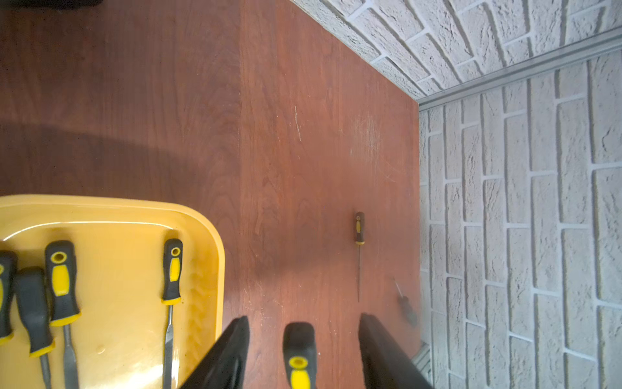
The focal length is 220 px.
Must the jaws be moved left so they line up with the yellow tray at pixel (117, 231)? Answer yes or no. Yes.
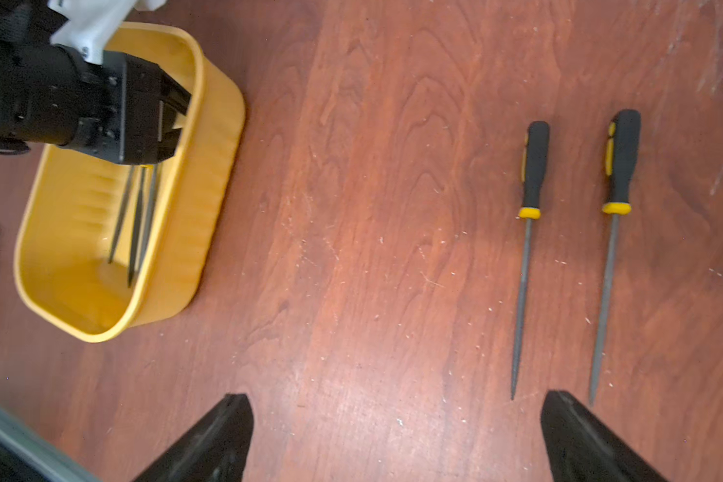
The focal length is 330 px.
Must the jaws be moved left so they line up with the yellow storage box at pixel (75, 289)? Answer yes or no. Yes.
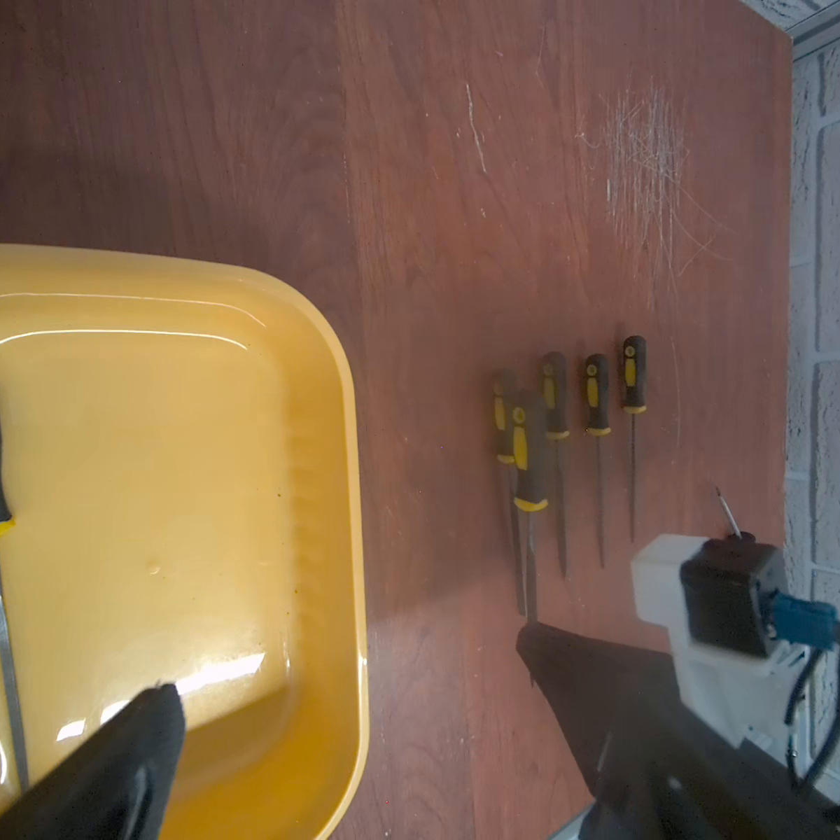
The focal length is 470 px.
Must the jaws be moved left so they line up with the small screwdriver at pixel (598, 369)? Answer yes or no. No.
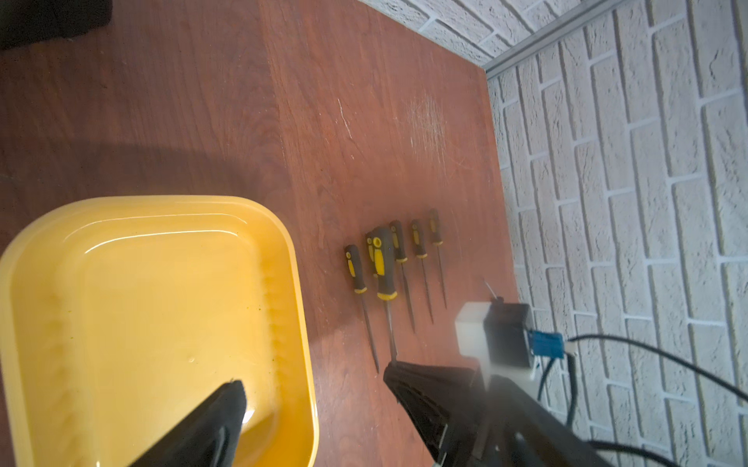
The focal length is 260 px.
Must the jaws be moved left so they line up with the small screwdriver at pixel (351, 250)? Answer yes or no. Yes.
